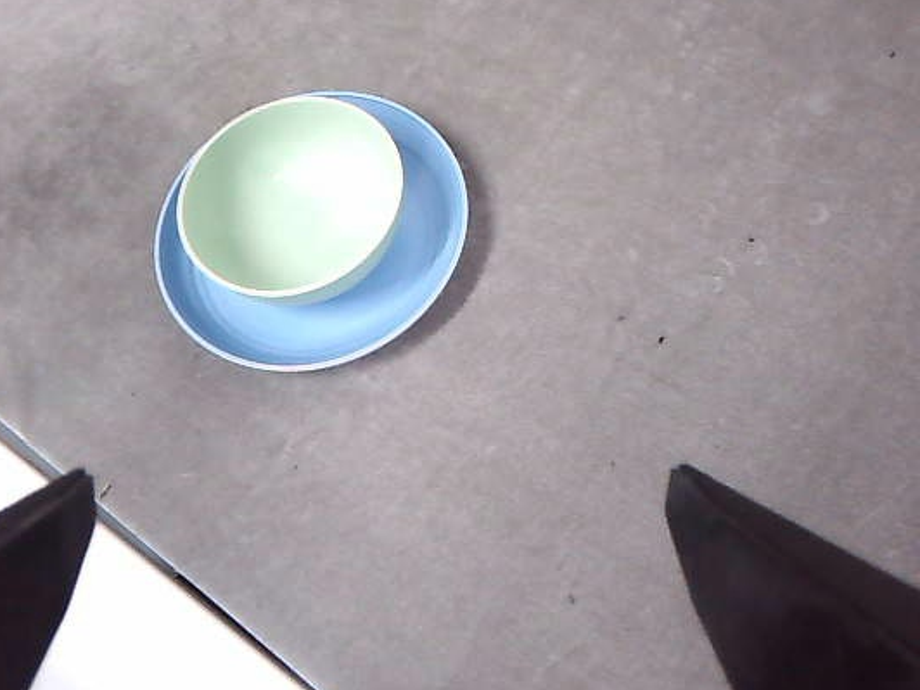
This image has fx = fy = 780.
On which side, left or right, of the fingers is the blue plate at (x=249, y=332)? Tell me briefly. My answer: left.
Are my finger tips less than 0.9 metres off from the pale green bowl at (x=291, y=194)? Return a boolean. True
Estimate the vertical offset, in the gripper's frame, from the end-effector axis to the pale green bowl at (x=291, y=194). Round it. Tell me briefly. Move the gripper 0.04 metres down.
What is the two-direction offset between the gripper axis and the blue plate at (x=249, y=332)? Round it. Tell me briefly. Move 0.08 metres left and 0.12 metres down.
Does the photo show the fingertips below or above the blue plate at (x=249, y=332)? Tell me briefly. The fingertips appear below the blue plate at (x=249, y=332) in the photo.
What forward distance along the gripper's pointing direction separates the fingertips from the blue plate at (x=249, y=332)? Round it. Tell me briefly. About 0.34 metres along the axis.
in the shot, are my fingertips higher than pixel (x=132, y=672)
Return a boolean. True.
